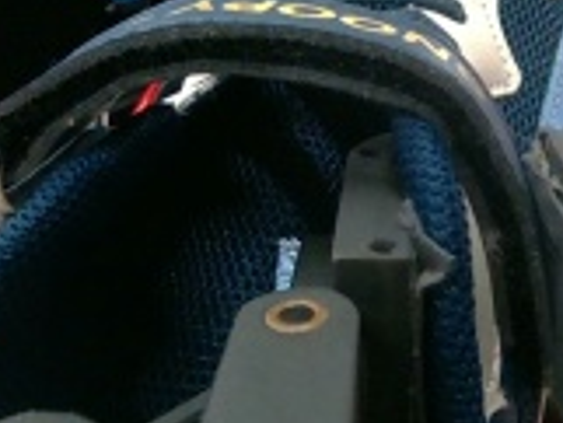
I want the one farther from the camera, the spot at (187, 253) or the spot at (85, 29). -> spot at (85, 29)
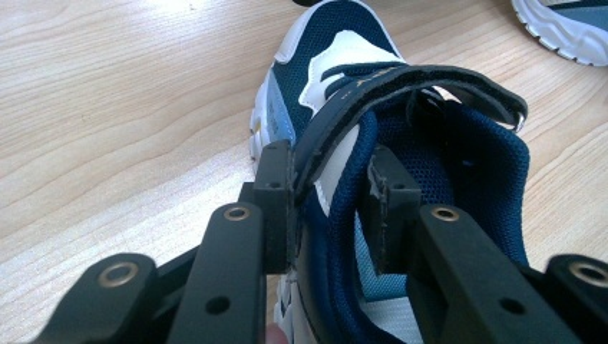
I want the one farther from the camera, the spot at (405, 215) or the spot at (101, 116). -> spot at (101, 116)
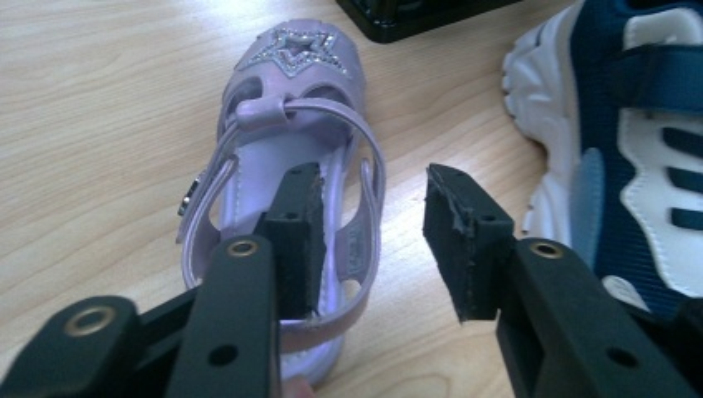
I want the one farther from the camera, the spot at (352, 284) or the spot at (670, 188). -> spot at (352, 284)
